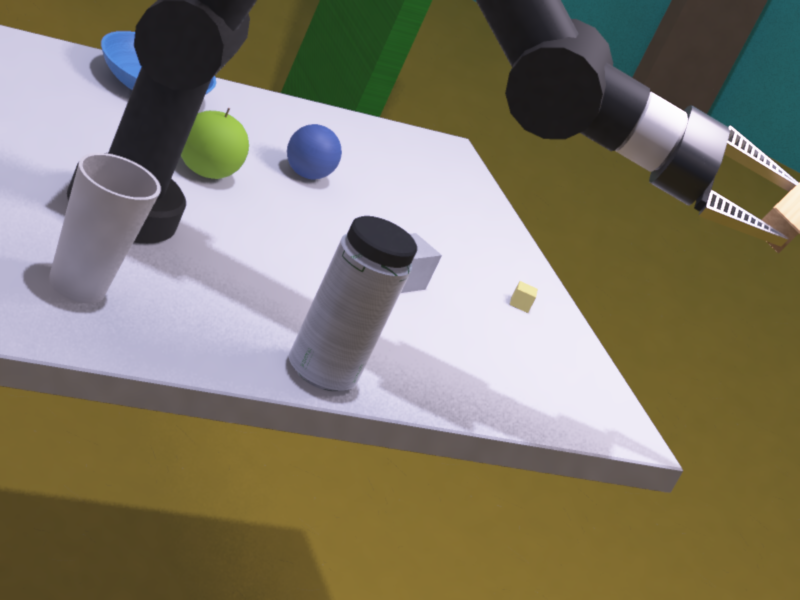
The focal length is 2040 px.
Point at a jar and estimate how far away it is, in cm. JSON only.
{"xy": [353, 303], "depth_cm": 170.5}
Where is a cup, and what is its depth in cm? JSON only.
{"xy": [100, 224], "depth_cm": 166.6}
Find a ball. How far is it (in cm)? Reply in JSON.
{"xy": [314, 151], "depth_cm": 206.6}
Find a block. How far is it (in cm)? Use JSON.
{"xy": [523, 296], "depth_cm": 203.5}
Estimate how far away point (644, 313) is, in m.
3.864
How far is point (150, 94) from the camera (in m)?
1.788
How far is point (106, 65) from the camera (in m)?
2.138
